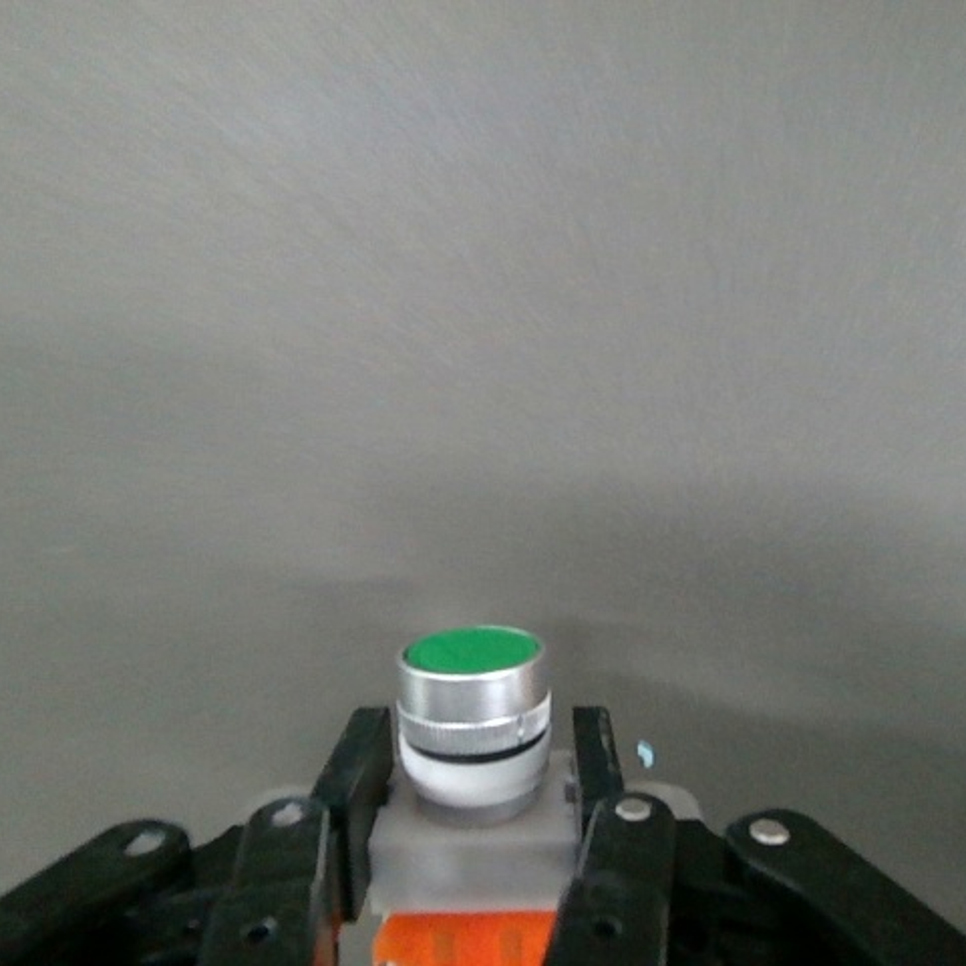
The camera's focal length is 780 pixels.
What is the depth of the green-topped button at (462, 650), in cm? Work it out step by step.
Physical size: about 2.5 cm
Edges: (407, 650), (538, 650)
Size in the image = 538 - 407 = 131 px
Depth = focal length * physical size / size in the image = 780 * 2.5 / 131 = 14.9 cm
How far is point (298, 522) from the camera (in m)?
0.203
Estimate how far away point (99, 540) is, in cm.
20.5
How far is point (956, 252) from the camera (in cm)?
18.5
